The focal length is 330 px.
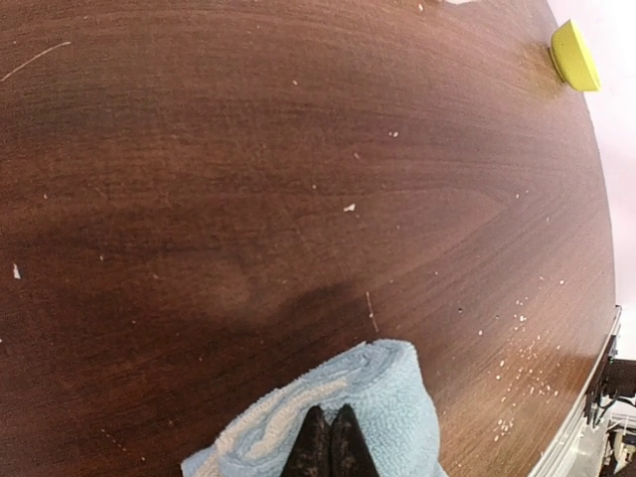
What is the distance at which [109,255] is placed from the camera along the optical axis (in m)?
0.09

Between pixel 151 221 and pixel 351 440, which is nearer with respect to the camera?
pixel 351 440

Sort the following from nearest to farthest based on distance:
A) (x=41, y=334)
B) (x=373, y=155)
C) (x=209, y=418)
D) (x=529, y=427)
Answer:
(x=41, y=334) < (x=209, y=418) < (x=373, y=155) < (x=529, y=427)

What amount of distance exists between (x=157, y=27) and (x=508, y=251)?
233 mm

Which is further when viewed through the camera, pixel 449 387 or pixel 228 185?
pixel 449 387

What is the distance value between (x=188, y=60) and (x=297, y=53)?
0.155 feet

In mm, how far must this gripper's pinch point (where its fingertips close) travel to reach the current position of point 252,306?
45

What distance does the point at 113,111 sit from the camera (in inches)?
3.39

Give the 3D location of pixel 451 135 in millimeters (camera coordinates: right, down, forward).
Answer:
(73, -65, 178)

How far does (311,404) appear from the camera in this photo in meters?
0.09

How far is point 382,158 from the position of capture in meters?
0.15

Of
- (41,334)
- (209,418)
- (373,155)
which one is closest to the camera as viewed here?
(41,334)

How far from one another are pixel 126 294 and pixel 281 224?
0.06 m

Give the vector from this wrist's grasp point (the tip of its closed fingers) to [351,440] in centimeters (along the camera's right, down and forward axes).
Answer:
(0.5, -0.6, -2.1)

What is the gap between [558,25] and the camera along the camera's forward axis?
451 mm

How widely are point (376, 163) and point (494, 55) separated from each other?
0.646 ft

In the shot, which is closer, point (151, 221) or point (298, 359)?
point (151, 221)

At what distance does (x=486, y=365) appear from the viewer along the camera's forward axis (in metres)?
0.19

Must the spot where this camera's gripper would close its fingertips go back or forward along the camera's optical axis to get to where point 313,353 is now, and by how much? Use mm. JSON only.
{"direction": "forward", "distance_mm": 28}

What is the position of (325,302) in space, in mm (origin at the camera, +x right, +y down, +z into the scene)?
(0, 21, 125)

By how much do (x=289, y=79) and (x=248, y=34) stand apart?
0.085ft

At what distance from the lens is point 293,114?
0.12m

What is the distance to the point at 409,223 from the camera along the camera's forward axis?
0.15 m

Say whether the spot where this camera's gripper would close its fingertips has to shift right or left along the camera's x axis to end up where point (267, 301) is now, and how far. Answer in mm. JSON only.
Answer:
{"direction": "left", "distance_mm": 21}

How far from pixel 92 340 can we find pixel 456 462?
20.7 cm

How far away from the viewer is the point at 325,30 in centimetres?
13.3

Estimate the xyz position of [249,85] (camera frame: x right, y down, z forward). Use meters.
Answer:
(-0.029, -0.060, 0.113)
